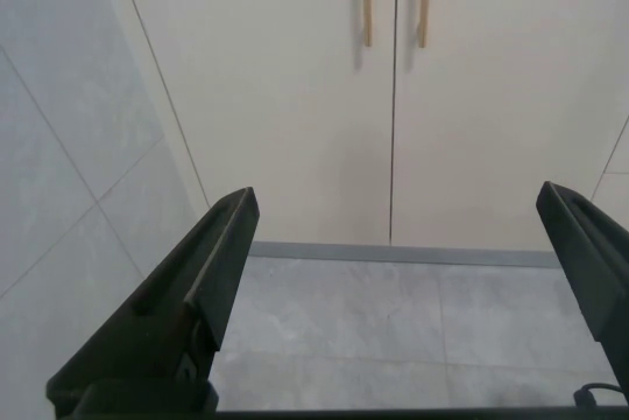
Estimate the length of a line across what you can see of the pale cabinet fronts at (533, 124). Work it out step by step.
Real size ~ 40.8 cm
Opposite edges: (395, 121), (622, 126)
Size in pixels = sqrt((622 - 395)**2 + (126 - 121)**2) = 227 px
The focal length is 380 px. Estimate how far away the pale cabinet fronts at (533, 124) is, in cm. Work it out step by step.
Distance from the camera = focal length * real size / size in pixels = 380 * 40.8 / 227 = 68.3 cm
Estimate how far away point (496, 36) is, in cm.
58.1
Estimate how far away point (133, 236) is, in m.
0.67
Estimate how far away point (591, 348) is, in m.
0.82
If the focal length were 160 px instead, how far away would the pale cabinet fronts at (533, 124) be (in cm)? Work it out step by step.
Distance from the camera = focal length * real size / size in pixels = 160 * 40.8 / 227 = 28.8 cm
